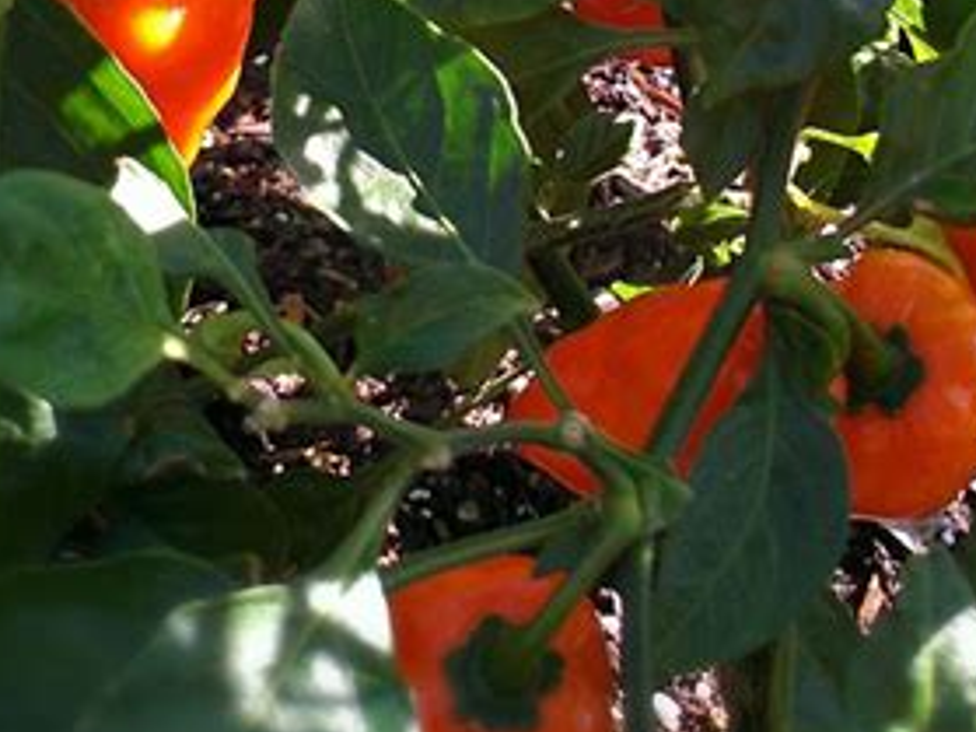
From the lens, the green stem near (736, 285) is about 0.753 m away.
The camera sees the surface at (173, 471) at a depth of 0.768 m.
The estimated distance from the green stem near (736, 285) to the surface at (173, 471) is 0.120 m.
